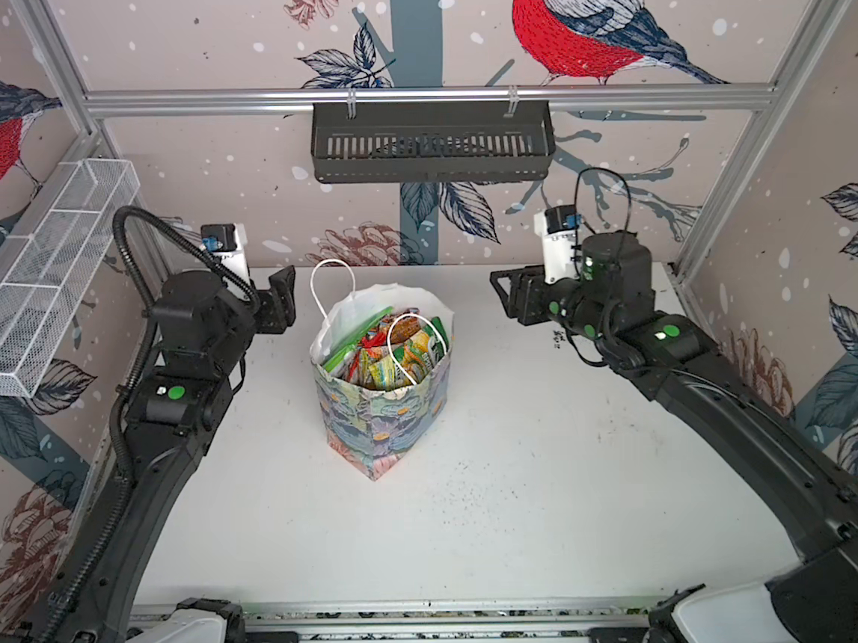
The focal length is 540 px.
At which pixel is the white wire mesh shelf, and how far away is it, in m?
(5, 352), 0.710 m
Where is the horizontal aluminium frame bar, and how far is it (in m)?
(318, 101), 0.932 m
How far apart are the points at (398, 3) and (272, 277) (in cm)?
52.1
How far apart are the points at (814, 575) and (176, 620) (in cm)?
61.1
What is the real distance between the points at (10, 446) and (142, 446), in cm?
46.6
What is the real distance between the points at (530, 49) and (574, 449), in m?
0.688
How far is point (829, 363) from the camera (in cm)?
82.8
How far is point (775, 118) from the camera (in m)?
0.960
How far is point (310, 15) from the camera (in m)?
0.871
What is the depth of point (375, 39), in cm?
90.2
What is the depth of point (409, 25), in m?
0.888
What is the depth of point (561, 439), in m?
0.968
